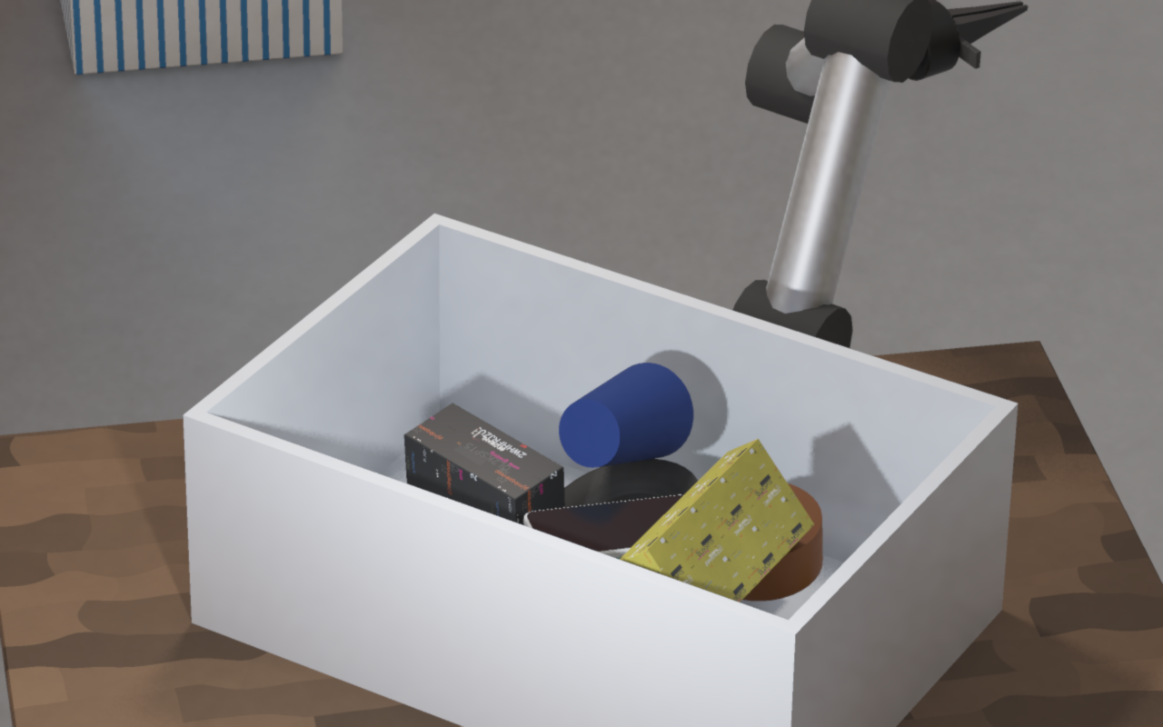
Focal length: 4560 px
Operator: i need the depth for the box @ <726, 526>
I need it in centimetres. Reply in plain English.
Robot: The estimated depth of the box @ <726, 526> from the camera is 383 centimeters.
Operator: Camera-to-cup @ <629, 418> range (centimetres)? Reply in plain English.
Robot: The cup @ <629, 418> is at a depth of 395 centimeters.
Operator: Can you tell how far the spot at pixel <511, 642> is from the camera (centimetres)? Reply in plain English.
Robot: The distance from the camera to the spot at pixel <511, 642> is 383 centimeters.
